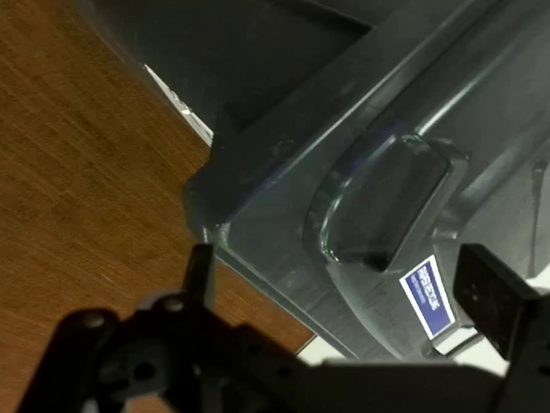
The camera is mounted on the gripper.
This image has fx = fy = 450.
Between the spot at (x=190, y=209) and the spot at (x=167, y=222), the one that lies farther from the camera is the spot at (x=167, y=222).
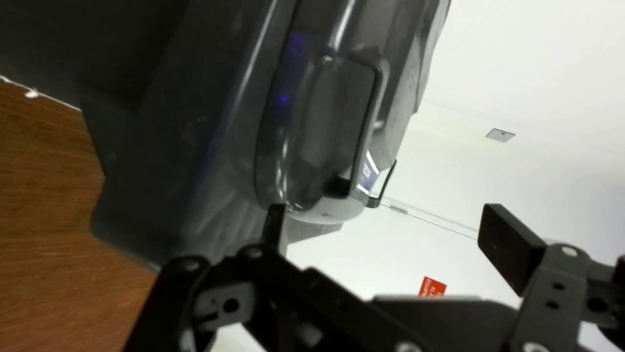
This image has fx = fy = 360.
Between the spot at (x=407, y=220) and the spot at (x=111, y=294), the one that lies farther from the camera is the spot at (x=407, y=220).
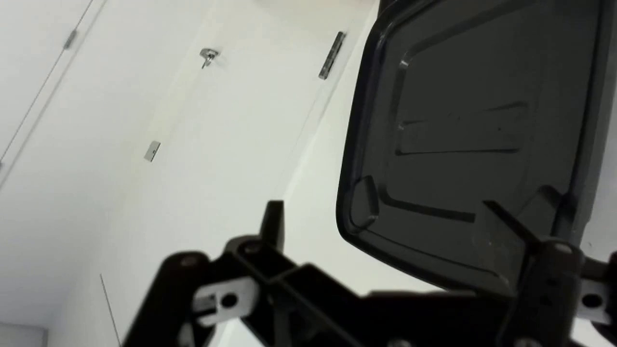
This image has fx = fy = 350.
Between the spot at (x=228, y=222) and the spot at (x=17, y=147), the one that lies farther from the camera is the spot at (x=17, y=147).
